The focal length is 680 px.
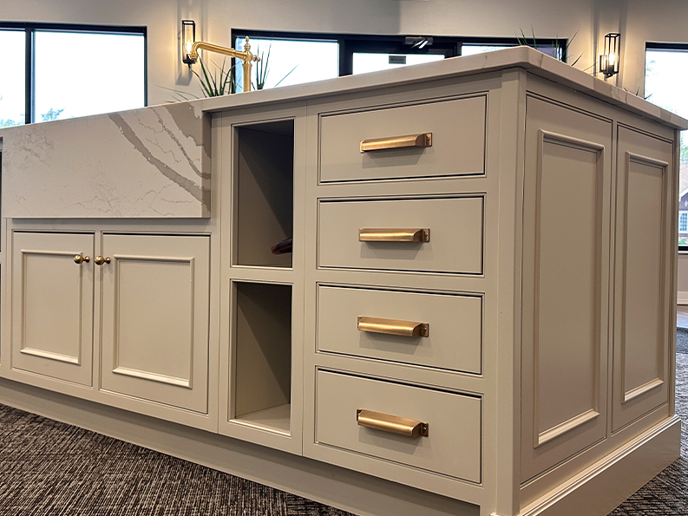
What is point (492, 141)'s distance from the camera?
113 cm

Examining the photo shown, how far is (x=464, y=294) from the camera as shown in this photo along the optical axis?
1.17 m

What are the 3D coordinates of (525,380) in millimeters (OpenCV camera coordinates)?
(301, 204, 1138)

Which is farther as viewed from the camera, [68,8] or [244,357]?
[68,8]

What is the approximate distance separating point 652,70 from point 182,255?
18.3 feet

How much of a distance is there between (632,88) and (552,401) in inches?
213

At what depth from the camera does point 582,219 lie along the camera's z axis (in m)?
1.33

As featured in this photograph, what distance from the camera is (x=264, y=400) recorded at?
1632 millimetres

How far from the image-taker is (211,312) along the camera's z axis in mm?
1566

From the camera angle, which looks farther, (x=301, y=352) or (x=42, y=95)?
(x=42, y=95)

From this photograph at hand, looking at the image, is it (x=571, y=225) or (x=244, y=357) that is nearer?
(x=571, y=225)

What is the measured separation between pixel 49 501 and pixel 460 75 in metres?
1.18

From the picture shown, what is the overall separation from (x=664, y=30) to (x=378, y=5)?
246 centimetres

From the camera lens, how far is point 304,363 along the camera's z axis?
139 centimetres

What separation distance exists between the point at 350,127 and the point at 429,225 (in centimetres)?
27

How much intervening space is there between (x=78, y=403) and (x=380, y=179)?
4.02 feet

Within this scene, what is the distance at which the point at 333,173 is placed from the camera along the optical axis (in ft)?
4.41

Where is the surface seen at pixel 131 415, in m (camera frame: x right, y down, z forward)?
(-0.58, 0.43, 1.81)

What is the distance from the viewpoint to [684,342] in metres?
3.86

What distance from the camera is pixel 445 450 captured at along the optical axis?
119 centimetres

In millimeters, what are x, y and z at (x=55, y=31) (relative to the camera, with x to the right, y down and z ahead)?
(-2371, -1857, 5524)

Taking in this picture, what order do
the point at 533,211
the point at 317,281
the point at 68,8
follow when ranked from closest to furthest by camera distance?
the point at 533,211, the point at 317,281, the point at 68,8

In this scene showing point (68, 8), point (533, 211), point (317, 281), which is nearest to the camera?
point (533, 211)
